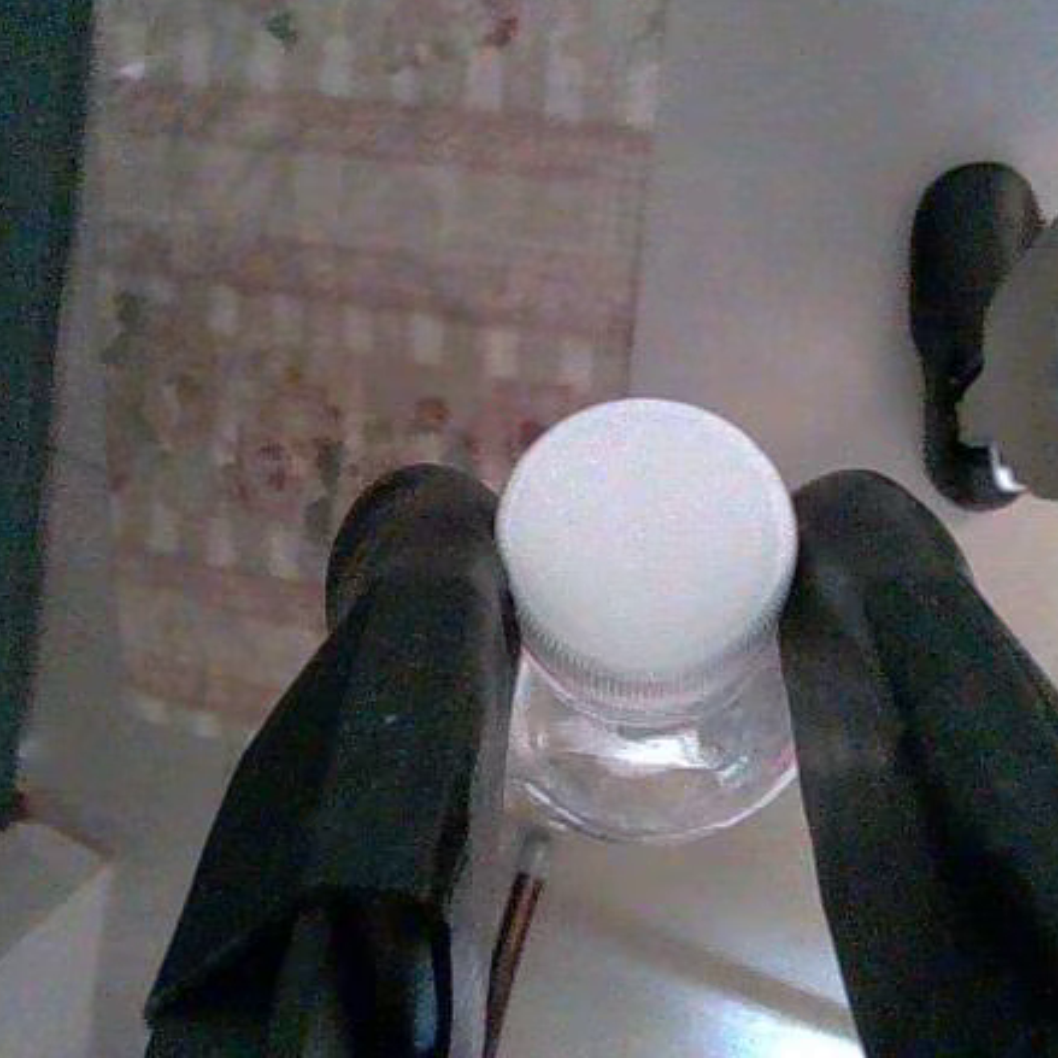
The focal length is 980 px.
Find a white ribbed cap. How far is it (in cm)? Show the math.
Location: (647, 516)
Edge pixels: (614, 404), (693, 712)
Apparent size = √((693 − 614)² + (712 − 404)²) = 318 px
True size ≈ 3.0 cm
Distance = focal length × true size / apparent size = 980 × 3.0 / 318 = 9.2 cm
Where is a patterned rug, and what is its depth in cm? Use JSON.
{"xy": [372, 116], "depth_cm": 62.7}
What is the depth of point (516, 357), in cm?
64.7
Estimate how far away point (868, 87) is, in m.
0.555
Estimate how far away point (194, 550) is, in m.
0.740
